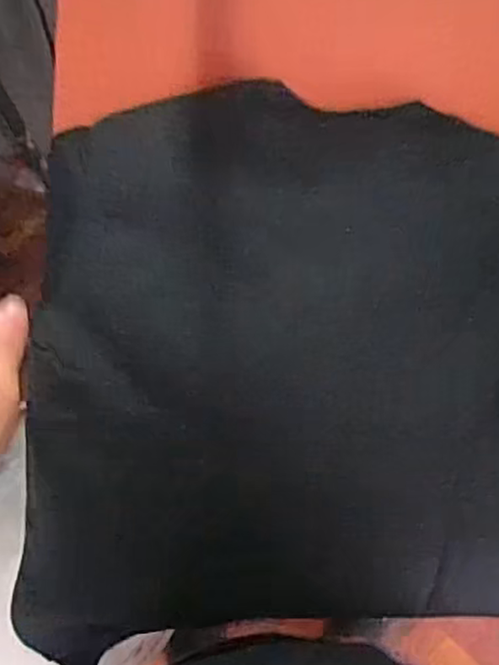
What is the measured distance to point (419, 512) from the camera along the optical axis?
0.463 metres

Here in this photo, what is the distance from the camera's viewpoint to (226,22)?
0.608 meters

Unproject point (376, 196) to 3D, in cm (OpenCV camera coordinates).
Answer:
(9.9, -9.3, 51.3)

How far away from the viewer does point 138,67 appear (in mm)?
596

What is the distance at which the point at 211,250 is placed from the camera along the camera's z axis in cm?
50.5

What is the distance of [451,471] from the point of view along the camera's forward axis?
1.549 feet

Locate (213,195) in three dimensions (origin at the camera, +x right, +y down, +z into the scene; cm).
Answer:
(-2.2, -9.1, 51.8)

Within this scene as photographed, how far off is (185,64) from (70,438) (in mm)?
322

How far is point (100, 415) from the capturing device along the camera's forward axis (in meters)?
0.485

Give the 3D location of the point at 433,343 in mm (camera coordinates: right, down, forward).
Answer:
(142, 14, 491)

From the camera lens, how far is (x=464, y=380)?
0.487m

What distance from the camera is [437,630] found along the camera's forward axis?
3.955 feet

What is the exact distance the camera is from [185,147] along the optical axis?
534 millimetres
